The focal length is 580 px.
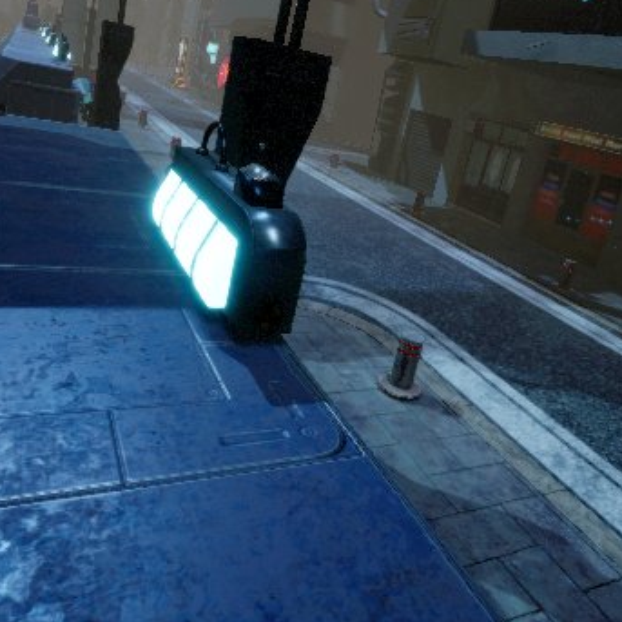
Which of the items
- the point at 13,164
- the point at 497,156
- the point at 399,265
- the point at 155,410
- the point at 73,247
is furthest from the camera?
the point at 497,156

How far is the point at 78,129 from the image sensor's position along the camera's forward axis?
4.93m

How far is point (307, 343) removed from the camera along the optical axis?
6703 mm

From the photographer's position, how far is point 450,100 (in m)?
16.4

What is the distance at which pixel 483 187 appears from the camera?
1587 cm

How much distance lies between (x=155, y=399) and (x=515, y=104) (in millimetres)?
14951

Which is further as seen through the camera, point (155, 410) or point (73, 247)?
point (73, 247)

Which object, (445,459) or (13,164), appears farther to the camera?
(445,459)

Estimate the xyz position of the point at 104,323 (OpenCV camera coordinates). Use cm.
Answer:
(-64, 2, 188)

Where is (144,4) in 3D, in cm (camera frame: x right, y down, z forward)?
(-1849, -3405, 6056)

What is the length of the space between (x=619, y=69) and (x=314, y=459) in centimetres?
966

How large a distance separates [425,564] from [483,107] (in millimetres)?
15961

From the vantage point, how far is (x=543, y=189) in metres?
13.8

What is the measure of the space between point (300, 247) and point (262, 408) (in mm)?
528

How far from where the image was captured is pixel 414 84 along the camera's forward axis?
18.0m

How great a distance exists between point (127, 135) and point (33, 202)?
15.5 metres

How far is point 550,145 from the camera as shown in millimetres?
13483

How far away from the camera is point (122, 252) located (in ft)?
8.10

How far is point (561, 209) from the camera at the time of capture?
13317 millimetres

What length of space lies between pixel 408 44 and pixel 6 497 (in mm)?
17019

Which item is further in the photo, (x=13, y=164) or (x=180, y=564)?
(x=13, y=164)

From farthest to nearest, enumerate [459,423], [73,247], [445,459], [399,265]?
[399,265] > [459,423] > [445,459] > [73,247]

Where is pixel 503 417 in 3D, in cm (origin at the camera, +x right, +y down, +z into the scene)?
(198, 104, 609)
